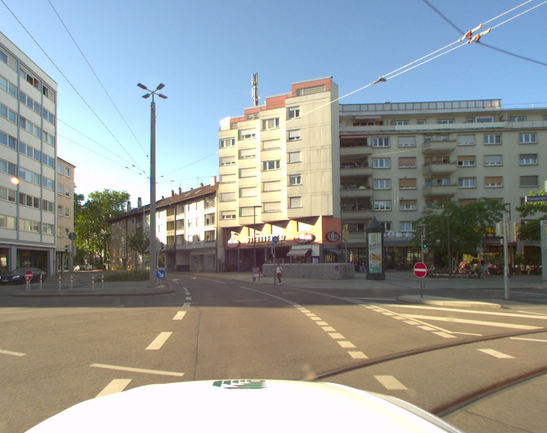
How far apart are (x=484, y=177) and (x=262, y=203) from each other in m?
28.5

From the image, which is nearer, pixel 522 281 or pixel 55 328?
pixel 55 328

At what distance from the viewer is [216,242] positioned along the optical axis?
5060 cm

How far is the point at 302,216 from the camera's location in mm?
40442

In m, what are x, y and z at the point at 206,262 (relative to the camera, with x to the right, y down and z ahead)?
(-11.23, 7.59, 52.31)

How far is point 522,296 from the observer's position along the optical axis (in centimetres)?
1671

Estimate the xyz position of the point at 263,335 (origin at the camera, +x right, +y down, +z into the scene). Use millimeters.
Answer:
(-241, 2571, 6903)

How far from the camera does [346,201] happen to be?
45.3 metres

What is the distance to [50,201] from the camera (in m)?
38.1

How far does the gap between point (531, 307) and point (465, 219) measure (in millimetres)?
20477

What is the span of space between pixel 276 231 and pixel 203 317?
35643 mm

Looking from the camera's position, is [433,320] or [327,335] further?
[433,320]

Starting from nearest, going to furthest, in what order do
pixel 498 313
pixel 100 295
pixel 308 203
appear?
pixel 498 313, pixel 100 295, pixel 308 203

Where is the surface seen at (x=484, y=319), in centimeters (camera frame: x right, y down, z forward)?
(569, 281, 933)

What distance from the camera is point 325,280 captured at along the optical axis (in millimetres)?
30503

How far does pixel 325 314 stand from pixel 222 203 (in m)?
41.5

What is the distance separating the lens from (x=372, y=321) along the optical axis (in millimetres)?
8905

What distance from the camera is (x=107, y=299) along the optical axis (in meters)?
15.1

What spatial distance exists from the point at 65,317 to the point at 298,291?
13.9 meters

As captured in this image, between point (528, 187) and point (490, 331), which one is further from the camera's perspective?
point (528, 187)

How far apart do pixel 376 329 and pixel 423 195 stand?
41.1 metres

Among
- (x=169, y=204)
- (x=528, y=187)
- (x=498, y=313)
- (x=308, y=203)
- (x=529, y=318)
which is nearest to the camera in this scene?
(x=529, y=318)

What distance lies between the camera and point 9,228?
31.0 m
